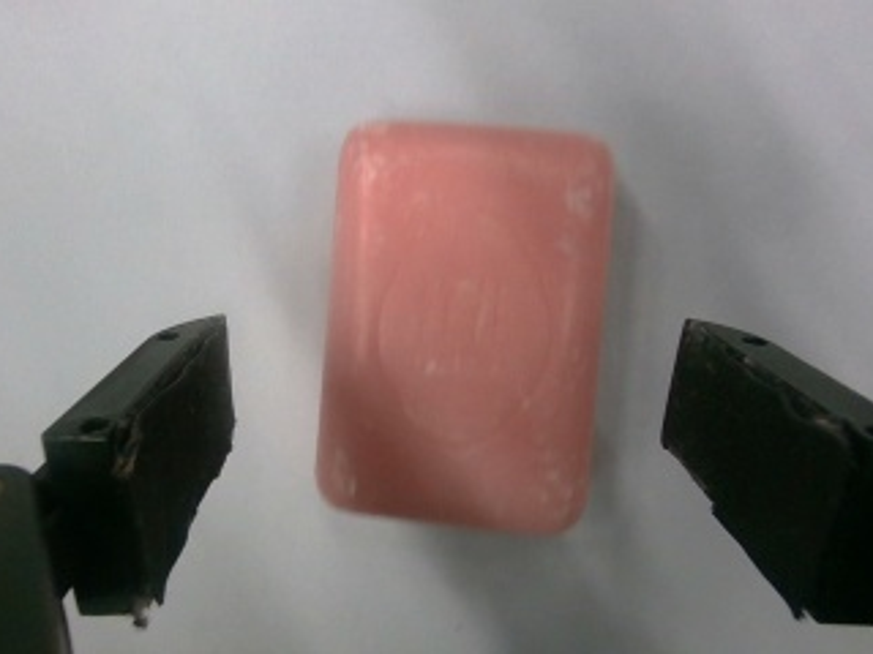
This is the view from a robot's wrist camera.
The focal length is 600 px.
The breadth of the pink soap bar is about 5.1 cm.
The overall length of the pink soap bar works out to 7.6 cm.
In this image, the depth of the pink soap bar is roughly 11.1 cm.
